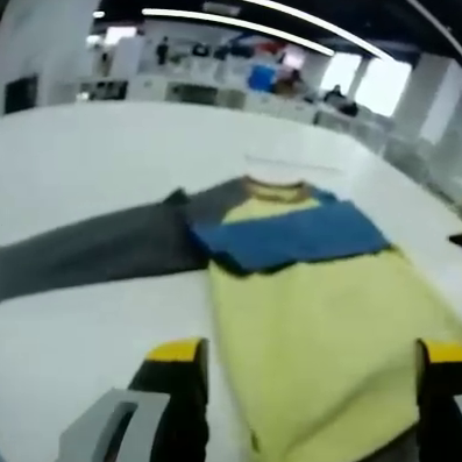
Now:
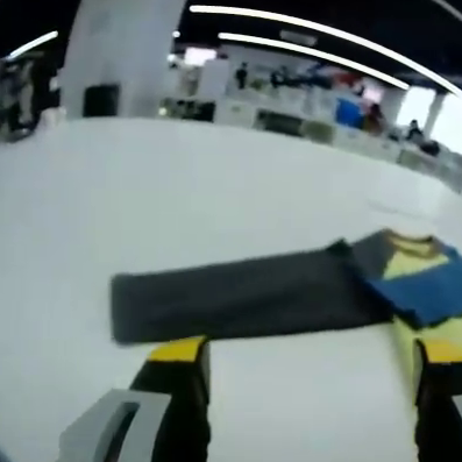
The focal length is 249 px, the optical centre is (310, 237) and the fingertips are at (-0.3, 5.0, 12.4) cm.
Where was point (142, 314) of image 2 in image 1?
[9, 275]
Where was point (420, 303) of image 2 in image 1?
[256, 246]
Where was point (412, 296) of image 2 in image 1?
[244, 240]
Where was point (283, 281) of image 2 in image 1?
[114, 233]
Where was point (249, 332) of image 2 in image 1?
[83, 281]
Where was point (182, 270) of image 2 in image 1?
[42, 233]
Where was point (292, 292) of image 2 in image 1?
[120, 243]
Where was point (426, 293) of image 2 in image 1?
[268, 238]
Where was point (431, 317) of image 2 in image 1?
[263, 262]
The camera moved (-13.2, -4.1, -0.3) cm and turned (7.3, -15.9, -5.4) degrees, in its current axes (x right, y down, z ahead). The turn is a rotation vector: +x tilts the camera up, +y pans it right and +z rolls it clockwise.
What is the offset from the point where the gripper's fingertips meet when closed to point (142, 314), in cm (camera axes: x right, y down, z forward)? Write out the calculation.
Match in image 1: (9, 275)
Lens distortion: too large to triangulate
Depth ≈ 18.9 cm
Right of the camera ≈ -16.1 cm
Down from the camera ≈ 7.4 cm
Offset = (right, down, depth) - fingertips = (-16.1, 7.4, 18.9) - (-0.3, 5.0, 12.4) = (-15.8, 2.4, 6.5) cm
Between the fingers? no
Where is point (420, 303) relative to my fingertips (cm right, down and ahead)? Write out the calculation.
Match in image 1: (256, 246)
Lens distortion: too large to triangulate
Depth ≈ 29.9 cm
Right of the camera ≈ 14.7 cm
Down from the camera ≈ 8.8 cm
Offset = (right, down, depth) - fingertips = (14.7, 8.8, 29.9) - (-0.3, 5.0, 12.4) = (15.0, 3.8, 17.5) cm
Between the fingers? no
